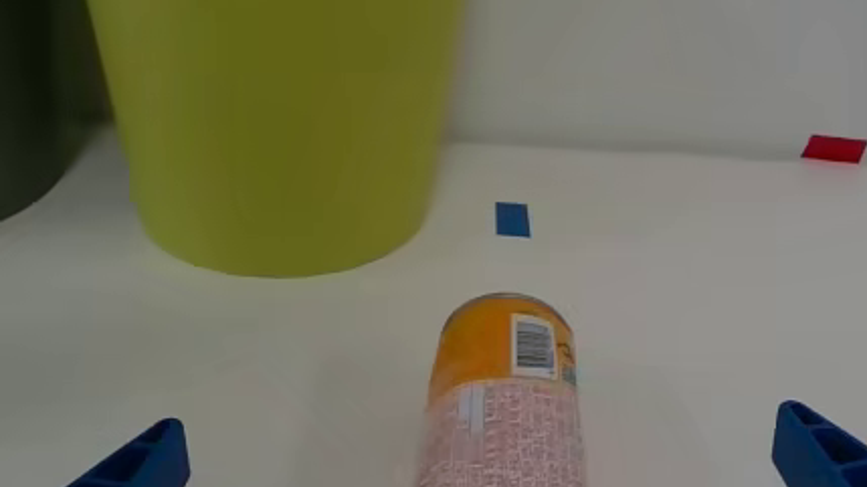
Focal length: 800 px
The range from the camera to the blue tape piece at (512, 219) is 45 cm.
